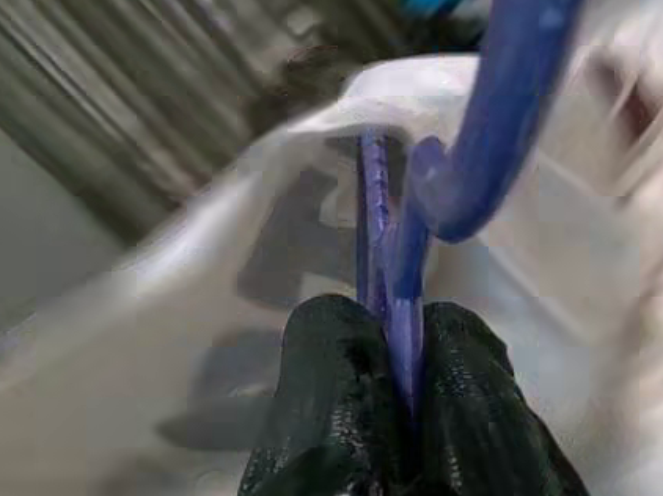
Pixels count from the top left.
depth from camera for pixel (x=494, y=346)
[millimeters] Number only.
78
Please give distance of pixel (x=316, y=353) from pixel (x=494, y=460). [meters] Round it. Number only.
0.02
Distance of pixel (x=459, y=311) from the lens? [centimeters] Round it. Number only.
8
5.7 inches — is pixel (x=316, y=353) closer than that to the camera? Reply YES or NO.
YES.
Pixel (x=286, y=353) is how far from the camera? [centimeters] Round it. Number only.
8
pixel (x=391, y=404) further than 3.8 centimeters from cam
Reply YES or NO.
YES.
